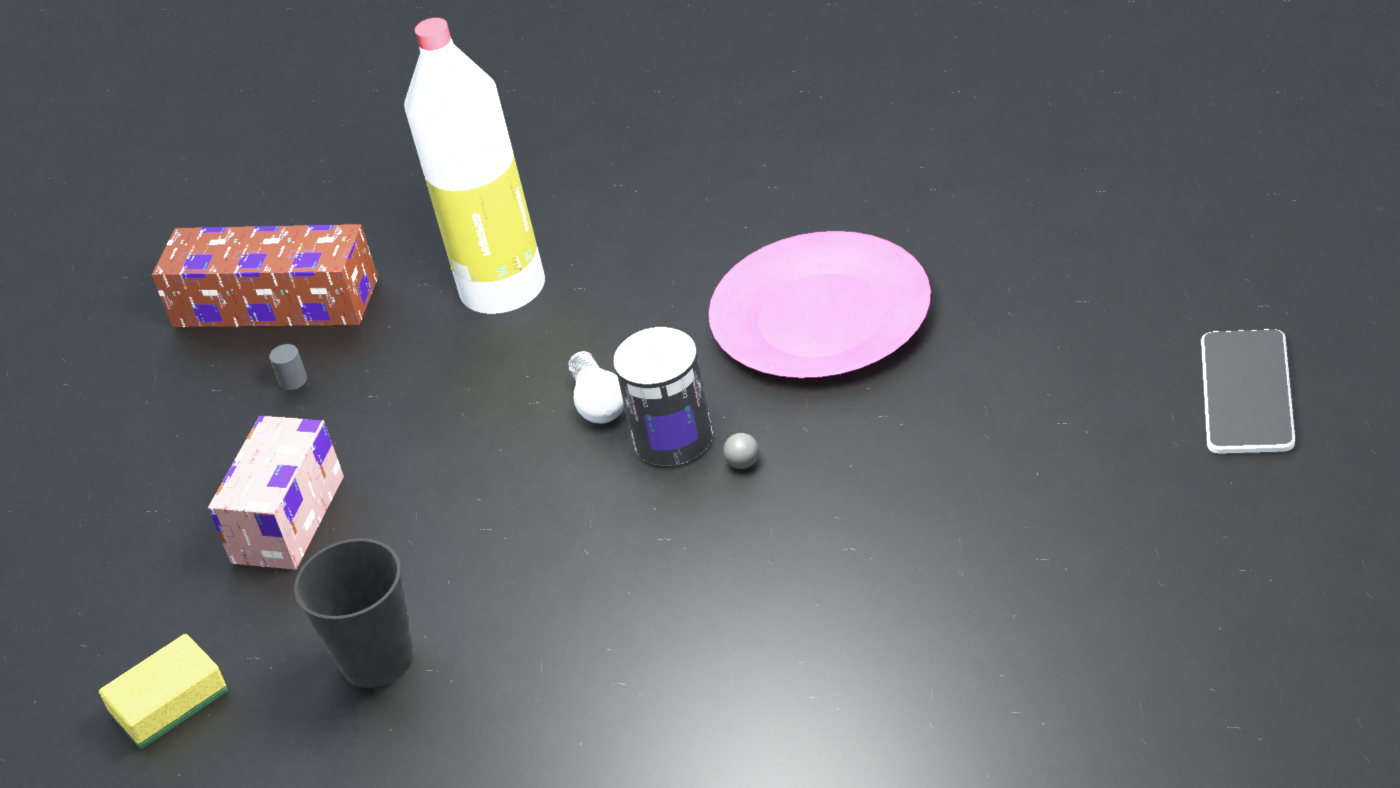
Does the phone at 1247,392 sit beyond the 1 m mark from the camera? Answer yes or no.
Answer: Yes
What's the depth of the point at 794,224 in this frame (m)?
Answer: Approximately 2.39 m.
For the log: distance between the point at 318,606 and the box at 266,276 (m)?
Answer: Around 0.47 m, point to point.
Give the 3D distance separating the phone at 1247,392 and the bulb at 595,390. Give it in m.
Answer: Close to 0.59 m.
